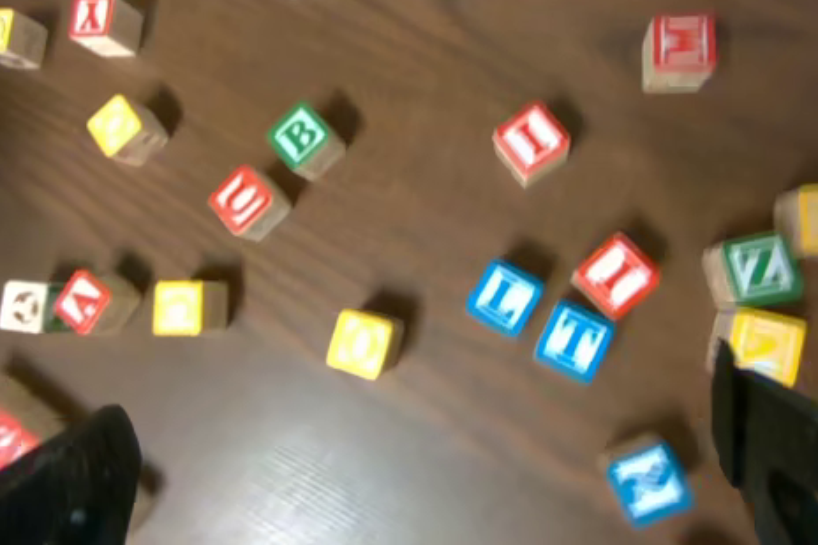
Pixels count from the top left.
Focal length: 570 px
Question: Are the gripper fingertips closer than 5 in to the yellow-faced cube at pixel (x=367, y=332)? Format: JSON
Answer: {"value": false}

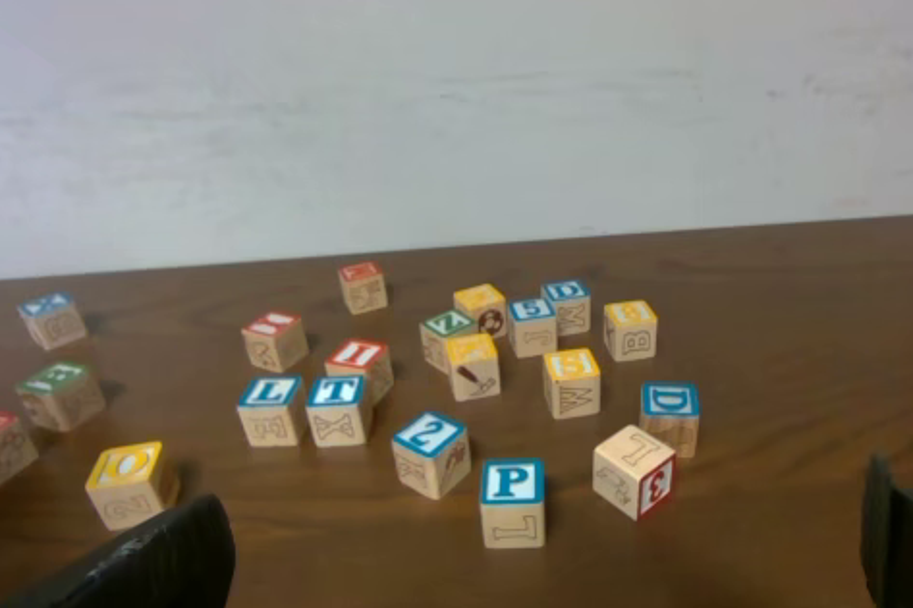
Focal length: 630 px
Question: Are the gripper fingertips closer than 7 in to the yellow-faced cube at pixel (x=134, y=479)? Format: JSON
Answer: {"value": false}

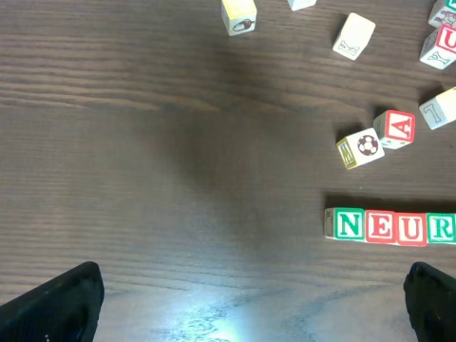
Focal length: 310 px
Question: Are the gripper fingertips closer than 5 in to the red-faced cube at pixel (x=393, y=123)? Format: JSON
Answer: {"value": false}

